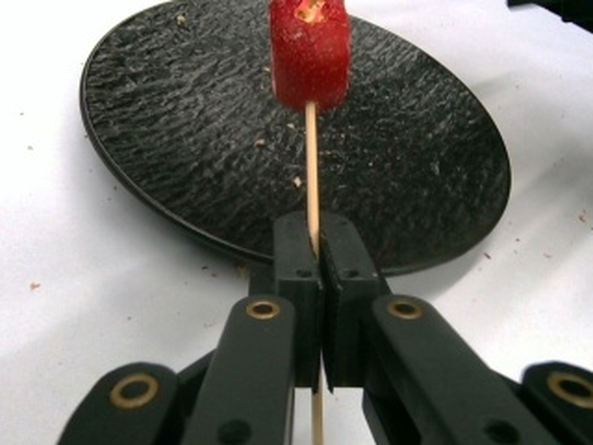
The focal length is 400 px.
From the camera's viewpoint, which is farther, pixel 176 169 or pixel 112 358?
pixel 176 169

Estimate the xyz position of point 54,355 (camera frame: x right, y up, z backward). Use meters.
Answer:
(-0.075, -0.041, -0.119)

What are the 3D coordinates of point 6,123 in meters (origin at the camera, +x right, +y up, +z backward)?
(-0.130, 0.045, -0.171)

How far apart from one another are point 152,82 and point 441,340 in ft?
0.581

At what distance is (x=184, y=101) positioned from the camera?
0.627 feet

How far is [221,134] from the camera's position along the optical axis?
0.184 metres

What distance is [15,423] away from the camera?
10.6 cm

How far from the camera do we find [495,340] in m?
0.163

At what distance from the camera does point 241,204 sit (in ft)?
0.508

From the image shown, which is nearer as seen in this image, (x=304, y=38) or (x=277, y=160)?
(x=304, y=38)

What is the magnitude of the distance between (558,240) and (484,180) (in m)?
0.056

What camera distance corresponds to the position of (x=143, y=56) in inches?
7.71

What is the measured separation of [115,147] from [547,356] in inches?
7.35

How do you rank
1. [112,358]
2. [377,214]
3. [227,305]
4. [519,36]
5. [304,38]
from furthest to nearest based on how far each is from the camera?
[519,36]
[377,214]
[227,305]
[112,358]
[304,38]

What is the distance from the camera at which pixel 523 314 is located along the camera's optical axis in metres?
0.175

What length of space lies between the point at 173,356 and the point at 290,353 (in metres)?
0.081

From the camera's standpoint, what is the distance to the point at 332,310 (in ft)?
0.261
